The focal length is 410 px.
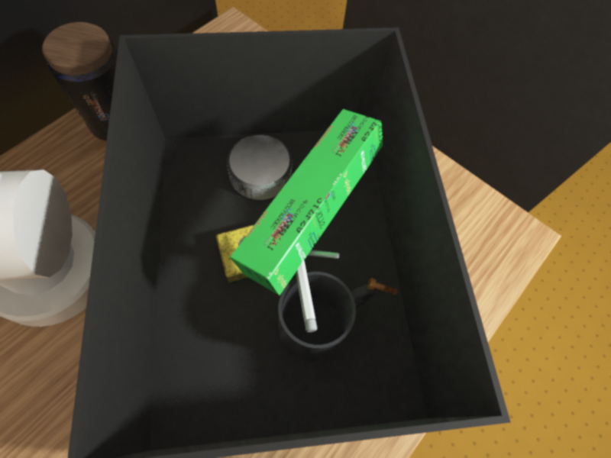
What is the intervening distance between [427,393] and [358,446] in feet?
0.298

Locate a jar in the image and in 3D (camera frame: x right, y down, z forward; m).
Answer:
(84,71), at (-0.249, -0.178, 0.464)

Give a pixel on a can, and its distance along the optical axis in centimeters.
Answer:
(259, 166), 52.7 centimeters

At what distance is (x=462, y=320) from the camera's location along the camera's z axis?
1.123ft

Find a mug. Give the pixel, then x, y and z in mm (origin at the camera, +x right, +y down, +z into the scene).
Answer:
(327, 313), at (25, 99, 481)

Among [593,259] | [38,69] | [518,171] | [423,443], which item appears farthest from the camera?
[593,259]

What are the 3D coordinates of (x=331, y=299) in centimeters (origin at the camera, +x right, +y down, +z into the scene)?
(3.0, 8.0, 46.8)

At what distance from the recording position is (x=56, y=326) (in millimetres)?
466

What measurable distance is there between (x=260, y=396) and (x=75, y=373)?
20.2 centimetres

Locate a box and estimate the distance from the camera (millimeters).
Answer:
[308,201], 373 millimeters

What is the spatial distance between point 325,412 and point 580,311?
56.11 inches

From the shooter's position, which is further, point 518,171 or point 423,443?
point 423,443

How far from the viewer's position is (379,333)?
479mm

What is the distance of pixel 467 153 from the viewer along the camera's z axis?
105.8cm

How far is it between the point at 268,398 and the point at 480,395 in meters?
0.221

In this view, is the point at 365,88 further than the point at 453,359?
Yes

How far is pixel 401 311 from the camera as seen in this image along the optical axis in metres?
0.491

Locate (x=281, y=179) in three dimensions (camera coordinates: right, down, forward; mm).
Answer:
(-31, -63, 522)

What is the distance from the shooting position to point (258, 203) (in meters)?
0.543

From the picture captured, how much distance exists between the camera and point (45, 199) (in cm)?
38.3

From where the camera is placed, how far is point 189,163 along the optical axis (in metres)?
0.564
